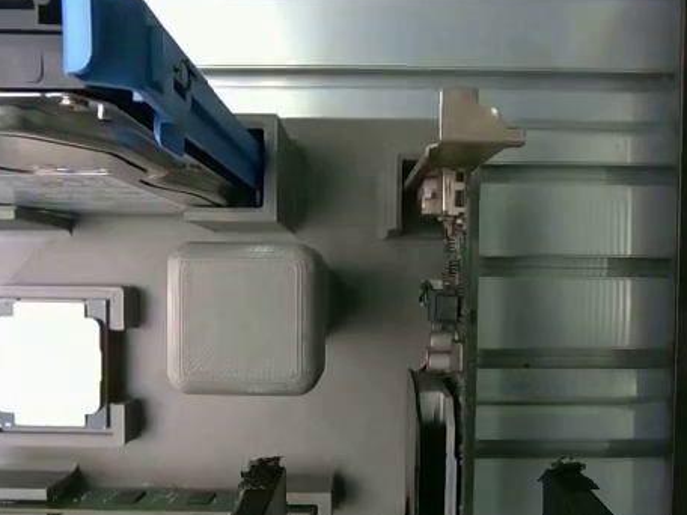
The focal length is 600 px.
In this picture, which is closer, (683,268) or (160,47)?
(160,47)

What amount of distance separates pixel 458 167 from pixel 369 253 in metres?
0.09

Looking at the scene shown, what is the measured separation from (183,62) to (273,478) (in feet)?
0.31

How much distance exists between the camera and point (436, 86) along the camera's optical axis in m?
0.26

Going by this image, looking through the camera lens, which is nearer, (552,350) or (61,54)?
(61,54)

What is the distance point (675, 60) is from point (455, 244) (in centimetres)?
14.7

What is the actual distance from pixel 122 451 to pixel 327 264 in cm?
11.8

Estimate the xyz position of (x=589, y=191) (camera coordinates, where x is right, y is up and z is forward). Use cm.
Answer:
(10.5, 2.8, 24.9)

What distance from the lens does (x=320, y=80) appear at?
0.26 metres

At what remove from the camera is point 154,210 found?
0.766 ft

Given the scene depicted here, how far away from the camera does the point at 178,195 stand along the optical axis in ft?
0.62

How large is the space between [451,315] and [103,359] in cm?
14.6

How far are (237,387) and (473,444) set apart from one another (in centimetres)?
16.6

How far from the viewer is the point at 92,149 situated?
12.8 centimetres

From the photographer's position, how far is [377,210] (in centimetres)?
25.1

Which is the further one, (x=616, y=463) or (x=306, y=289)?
(x=616, y=463)

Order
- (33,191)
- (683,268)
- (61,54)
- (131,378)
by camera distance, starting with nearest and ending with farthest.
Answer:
(61,54), (33,191), (683,268), (131,378)

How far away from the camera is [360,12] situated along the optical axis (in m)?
0.26

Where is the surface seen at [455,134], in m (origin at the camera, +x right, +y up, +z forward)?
(0.025, 0.027, 0.130)

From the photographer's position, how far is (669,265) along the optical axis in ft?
0.80

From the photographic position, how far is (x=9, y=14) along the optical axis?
4.18 inches

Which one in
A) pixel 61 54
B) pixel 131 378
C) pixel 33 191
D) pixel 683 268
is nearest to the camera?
pixel 61 54

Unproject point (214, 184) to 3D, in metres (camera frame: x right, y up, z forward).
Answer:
(-0.040, 0.022, 0.190)
